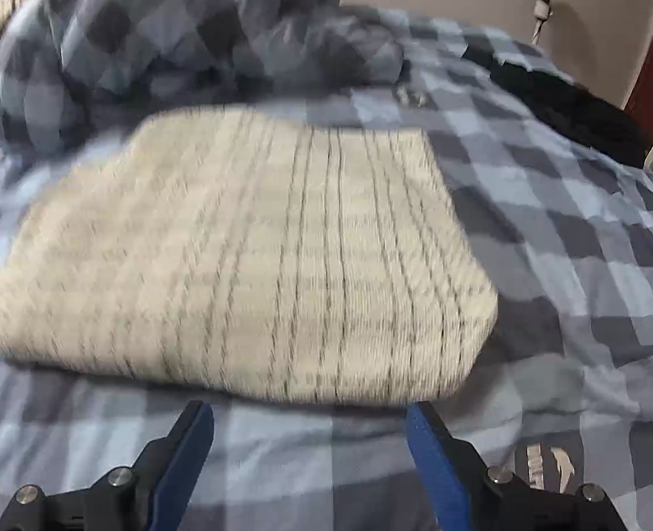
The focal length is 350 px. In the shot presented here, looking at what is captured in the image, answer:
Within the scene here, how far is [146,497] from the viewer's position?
0.188 ft

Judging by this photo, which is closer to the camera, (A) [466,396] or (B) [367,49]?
(A) [466,396]

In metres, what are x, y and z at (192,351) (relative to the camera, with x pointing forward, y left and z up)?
(0.208, 0.087, -0.054)

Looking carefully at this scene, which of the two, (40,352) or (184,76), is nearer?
(40,352)

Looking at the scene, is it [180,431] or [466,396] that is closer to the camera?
[180,431]

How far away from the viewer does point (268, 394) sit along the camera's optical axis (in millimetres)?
211

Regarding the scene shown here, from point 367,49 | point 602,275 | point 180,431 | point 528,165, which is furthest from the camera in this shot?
point 367,49

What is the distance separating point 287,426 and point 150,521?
0.17m

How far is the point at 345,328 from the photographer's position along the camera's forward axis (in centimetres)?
21.2

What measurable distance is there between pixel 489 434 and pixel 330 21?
604 mm

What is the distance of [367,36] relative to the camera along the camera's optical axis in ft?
1.64

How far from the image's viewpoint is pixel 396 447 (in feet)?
0.68

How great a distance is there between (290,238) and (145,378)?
0.495ft

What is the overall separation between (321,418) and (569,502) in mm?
178

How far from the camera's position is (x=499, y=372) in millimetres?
236

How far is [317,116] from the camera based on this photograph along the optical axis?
0.46 metres

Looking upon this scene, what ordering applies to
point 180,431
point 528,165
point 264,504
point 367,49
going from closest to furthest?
1. point 180,431
2. point 264,504
3. point 528,165
4. point 367,49

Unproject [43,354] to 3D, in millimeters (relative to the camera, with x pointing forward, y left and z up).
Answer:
(215, 240, -64)

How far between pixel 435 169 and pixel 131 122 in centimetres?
49.7

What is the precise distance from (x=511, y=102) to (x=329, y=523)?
0.70 metres

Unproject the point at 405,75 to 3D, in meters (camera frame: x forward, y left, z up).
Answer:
(0.561, -0.146, 0.353)

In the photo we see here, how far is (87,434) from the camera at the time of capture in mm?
202

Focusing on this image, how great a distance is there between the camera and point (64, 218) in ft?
0.93
